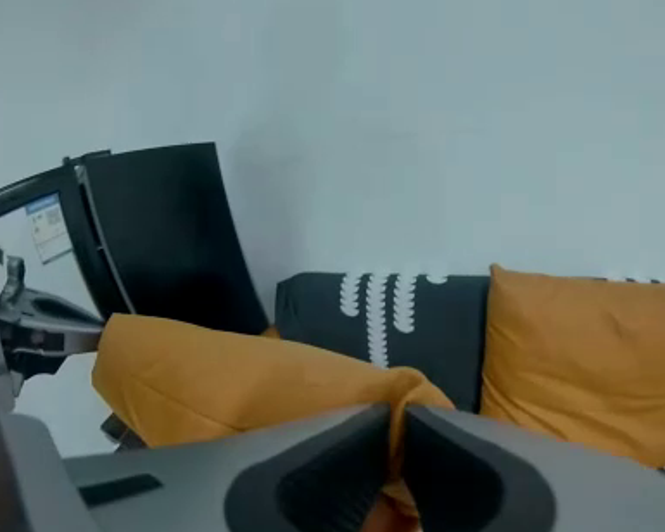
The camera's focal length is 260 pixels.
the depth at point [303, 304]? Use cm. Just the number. 65.9
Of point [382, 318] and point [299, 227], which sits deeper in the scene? point [299, 227]
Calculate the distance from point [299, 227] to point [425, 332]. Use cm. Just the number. 39.3
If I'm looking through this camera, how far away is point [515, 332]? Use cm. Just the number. 32.5
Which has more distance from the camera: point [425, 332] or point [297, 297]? point [297, 297]
